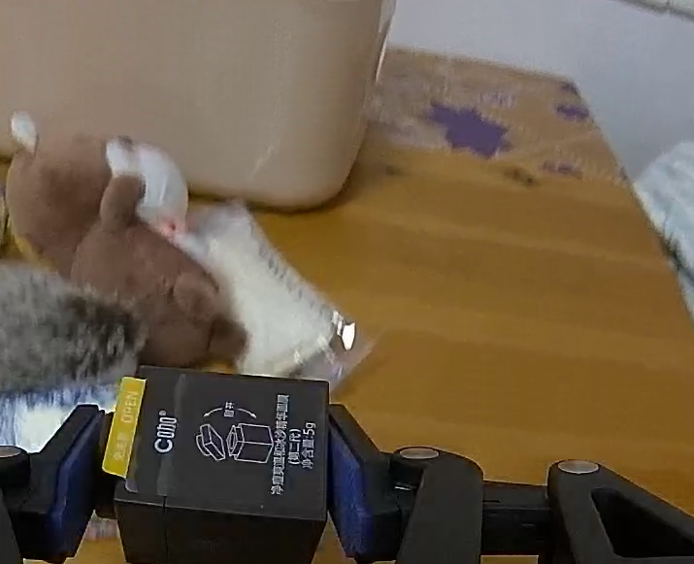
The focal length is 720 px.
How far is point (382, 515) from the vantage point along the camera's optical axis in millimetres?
101

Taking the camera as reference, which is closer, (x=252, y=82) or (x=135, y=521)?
(x=135, y=521)

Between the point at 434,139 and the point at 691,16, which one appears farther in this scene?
the point at 691,16

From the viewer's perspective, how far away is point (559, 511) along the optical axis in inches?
3.39

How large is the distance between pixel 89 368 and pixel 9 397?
29 millimetres

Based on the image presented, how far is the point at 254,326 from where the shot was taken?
0.274 meters

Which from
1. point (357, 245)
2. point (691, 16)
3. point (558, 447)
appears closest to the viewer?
point (558, 447)

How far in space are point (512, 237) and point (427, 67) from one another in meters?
0.246

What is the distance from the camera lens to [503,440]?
27.0 cm

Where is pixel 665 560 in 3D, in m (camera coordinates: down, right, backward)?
(0.030, 0.036, -0.070)

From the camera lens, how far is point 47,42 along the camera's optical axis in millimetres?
312

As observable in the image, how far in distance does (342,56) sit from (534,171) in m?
0.190

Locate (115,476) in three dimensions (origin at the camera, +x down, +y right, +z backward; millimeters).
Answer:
(33, -38, -113)

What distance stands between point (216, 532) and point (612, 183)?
1.363 ft

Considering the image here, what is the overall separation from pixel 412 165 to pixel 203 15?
0.587 feet

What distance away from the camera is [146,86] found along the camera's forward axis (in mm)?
323

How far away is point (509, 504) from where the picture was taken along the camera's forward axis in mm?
94

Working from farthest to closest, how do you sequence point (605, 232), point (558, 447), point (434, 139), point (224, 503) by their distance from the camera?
point (434, 139), point (605, 232), point (558, 447), point (224, 503)

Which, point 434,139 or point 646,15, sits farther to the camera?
point 646,15

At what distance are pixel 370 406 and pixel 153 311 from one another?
91 millimetres

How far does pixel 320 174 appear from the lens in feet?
1.168

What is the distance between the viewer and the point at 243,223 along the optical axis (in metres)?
0.324

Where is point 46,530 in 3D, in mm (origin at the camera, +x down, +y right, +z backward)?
(35, -41, -90)
